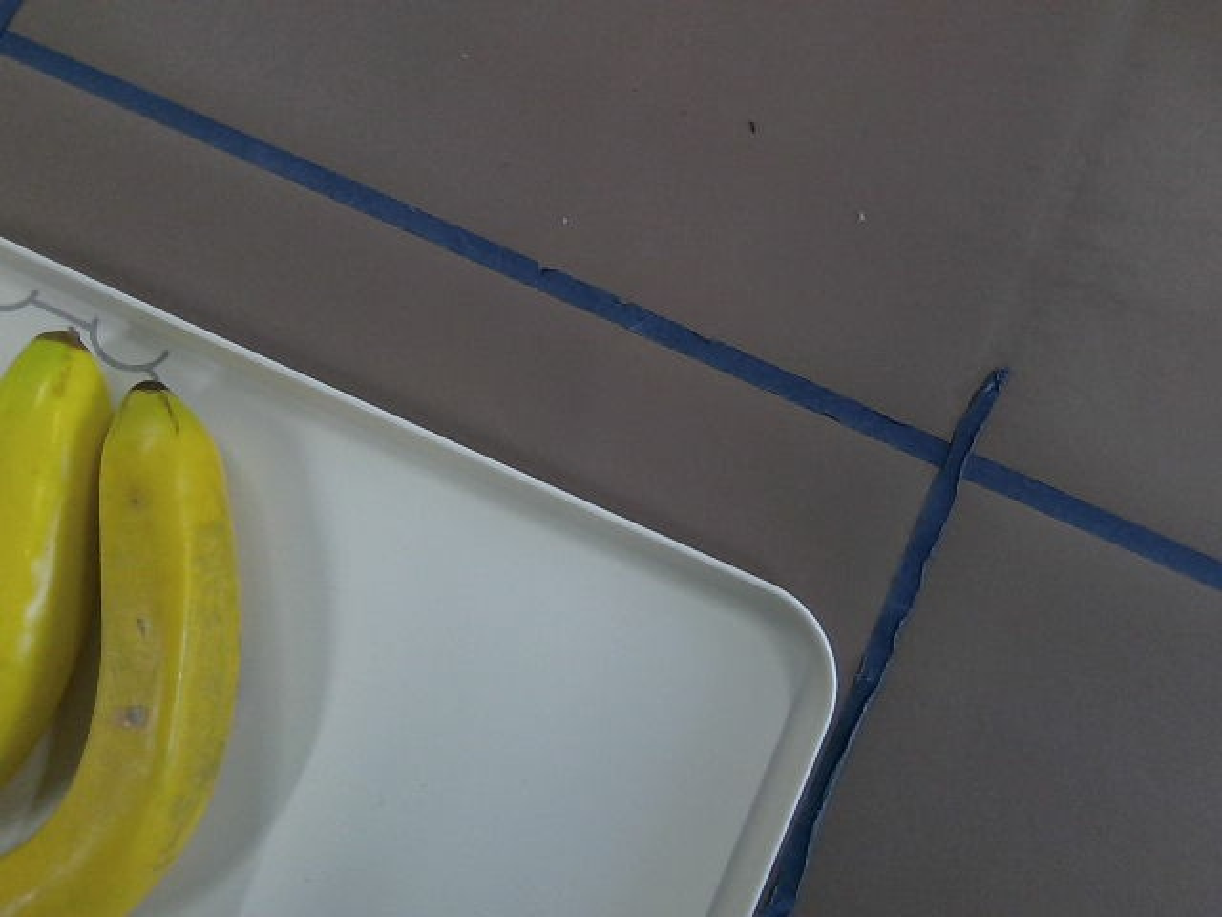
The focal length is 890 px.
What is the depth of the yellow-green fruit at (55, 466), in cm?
29.8
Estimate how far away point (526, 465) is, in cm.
31.9
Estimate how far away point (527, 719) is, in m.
0.304
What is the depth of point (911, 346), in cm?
32.7
